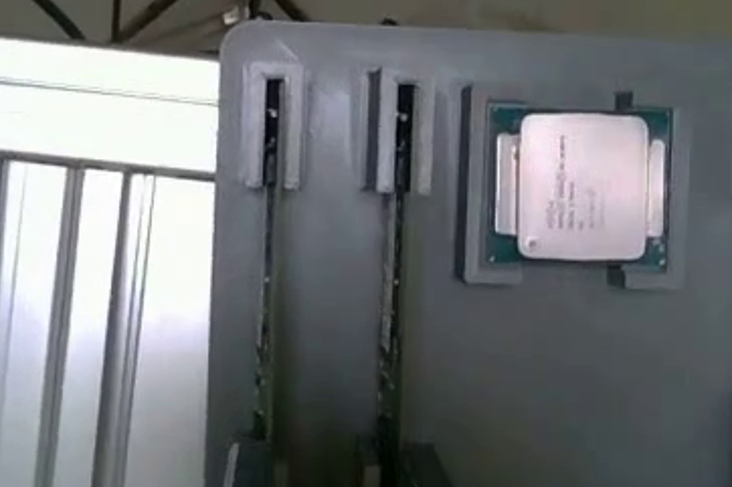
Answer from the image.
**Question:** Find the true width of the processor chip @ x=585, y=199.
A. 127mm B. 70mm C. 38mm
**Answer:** C

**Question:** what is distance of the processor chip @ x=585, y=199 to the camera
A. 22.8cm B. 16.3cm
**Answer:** A

